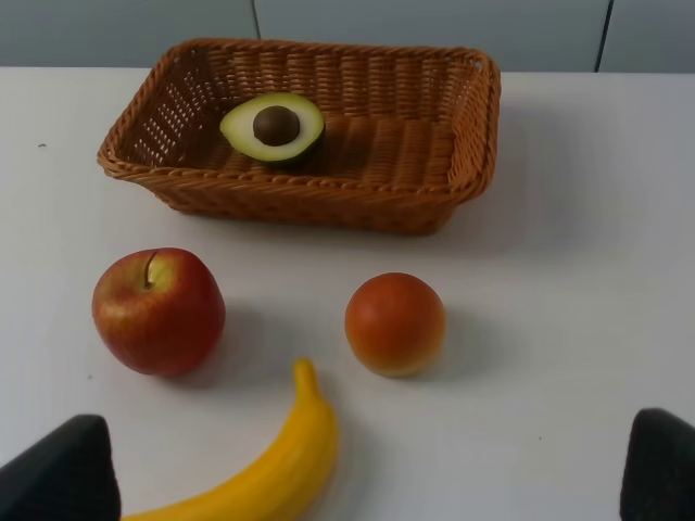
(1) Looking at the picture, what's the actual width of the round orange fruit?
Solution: Roughly 64 mm.
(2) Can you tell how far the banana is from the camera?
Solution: Roughly 359 mm.
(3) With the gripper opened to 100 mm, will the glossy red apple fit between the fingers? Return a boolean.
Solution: True
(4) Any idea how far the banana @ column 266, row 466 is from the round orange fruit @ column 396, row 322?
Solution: Roughly 113 mm.
